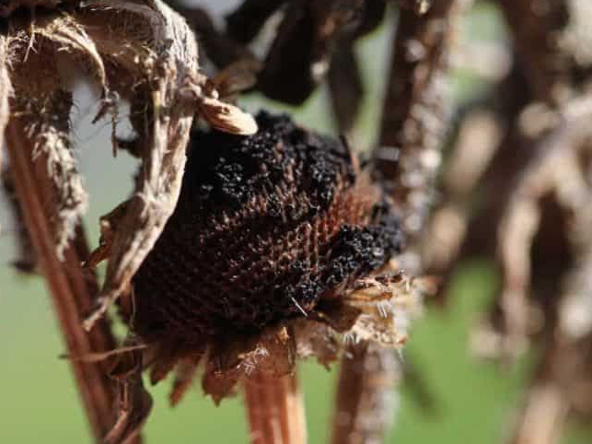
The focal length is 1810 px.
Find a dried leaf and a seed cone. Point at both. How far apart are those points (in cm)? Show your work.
Dried leaf: at (149, 118), depth ≈ 10.3 cm
Seed cone: at (263, 249), depth ≈ 10.2 cm
Offset in the image plane ≈ 1.0 cm
Depth offset = 10.3 - 10.2 = 0.1 cm
Straight-line distance = √(offset in the image plane² + depth offset²) = √(1.0² + 0.1²) = 1.0 cm
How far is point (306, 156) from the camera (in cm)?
10.5
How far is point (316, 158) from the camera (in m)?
0.10
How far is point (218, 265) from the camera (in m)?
0.10
